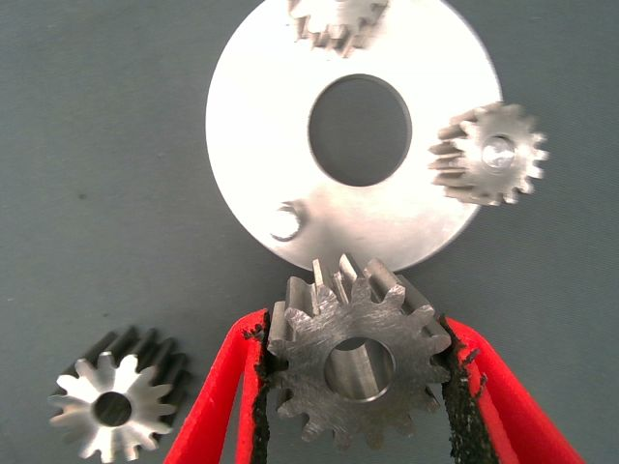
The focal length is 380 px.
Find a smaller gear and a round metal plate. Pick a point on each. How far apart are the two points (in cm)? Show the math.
Smaller gear: at (488, 154), depth ≈ 15.7 cm
Round metal plate: at (269, 79), depth ≈ 16.8 cm
Difference in the image plane ≈ 10.0 cm
Depth difference = 16.8 − 15.7 = 1.1 cm
Total distance = √(difference in the image plane² + depth difference²) = √(10.0² + 1.1²) = 10.1 cm
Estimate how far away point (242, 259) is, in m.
0.186
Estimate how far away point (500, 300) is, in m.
0.206
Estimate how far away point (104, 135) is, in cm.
17.0
